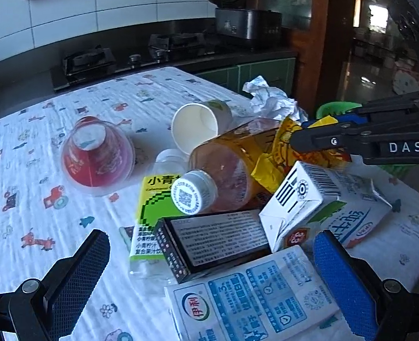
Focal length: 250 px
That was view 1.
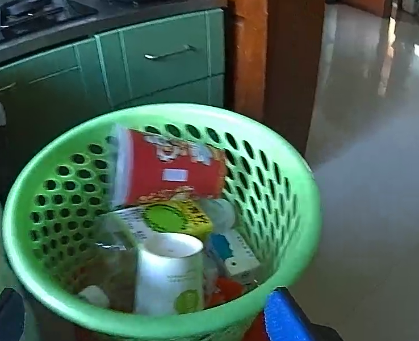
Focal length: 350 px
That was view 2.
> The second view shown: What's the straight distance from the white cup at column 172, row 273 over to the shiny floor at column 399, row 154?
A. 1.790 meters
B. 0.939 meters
A
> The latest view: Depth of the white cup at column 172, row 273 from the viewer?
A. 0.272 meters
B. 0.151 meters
A
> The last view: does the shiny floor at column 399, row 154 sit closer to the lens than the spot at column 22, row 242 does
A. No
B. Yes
A
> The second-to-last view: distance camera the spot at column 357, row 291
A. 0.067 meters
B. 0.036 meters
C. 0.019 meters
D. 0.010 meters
A
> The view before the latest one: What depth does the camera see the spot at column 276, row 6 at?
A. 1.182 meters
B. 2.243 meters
A
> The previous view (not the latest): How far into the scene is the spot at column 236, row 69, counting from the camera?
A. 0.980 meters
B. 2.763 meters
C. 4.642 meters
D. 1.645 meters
A
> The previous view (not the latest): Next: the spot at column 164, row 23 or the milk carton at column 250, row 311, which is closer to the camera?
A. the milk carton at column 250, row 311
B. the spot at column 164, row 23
A
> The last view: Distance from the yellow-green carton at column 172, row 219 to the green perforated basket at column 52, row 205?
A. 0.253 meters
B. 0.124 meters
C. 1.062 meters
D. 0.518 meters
B
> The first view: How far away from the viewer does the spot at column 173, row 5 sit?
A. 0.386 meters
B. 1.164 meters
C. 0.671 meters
B
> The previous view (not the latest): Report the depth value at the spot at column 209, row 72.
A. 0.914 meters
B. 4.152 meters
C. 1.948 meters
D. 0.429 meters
A
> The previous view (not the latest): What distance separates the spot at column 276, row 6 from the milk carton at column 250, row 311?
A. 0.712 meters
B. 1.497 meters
B
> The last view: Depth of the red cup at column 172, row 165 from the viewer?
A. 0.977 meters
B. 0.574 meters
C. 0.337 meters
C
